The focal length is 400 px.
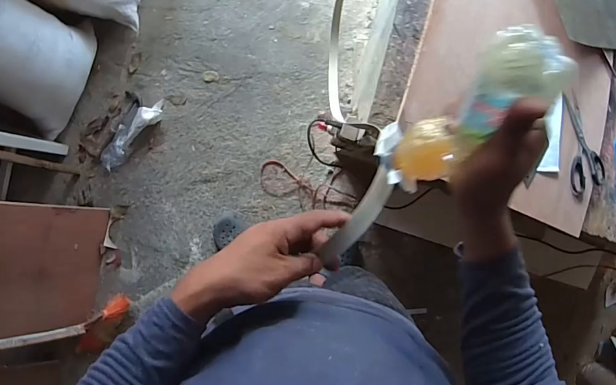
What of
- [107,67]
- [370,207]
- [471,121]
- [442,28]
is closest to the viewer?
[471,121]

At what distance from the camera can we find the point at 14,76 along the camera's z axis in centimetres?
95.1

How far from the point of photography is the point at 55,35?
3.559 ft

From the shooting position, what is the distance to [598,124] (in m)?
0.646

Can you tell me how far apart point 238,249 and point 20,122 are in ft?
4.454

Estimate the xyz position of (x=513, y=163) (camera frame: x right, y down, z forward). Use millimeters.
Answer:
(151, -19, 265)

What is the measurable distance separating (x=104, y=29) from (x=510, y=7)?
4.729ft

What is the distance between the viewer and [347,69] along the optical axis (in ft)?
4.574

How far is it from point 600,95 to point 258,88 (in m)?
1.108

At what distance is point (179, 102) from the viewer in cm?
140.0

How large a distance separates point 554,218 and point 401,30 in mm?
440

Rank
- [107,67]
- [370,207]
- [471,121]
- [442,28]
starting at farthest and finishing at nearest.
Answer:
[107,67] → [442,28] → [370,207] → [471,121]

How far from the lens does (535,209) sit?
0.631 m

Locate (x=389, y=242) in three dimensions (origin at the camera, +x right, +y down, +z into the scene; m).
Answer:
(0.302, 0.184, 1.455)

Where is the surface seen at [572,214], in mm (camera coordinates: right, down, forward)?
(503, 47, 642)

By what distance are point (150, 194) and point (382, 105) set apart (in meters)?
1.063

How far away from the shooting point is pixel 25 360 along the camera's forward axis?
1.496 metres

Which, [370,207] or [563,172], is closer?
[370,207]

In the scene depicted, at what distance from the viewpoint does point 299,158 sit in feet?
4.669

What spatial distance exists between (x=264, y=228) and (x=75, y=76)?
1.263 meters

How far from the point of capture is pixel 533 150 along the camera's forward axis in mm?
264

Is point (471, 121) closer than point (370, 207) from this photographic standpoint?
Yes

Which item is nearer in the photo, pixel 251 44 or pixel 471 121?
pixel 471 121
